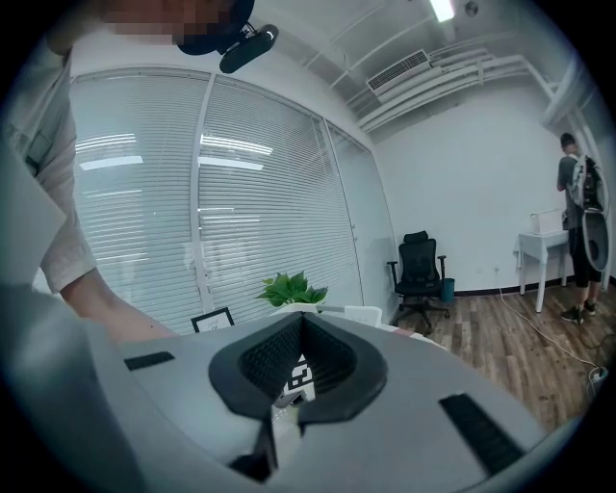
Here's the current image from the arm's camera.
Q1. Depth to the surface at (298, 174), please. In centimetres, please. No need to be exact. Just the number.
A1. 92

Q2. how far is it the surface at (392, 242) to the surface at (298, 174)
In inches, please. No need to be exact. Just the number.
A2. 62

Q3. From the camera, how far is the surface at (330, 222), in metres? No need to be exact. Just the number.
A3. 1.04

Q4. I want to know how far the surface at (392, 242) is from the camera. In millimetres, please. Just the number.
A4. 1828

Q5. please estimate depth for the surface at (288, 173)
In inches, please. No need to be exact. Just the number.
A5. 34

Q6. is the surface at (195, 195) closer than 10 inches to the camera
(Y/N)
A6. N

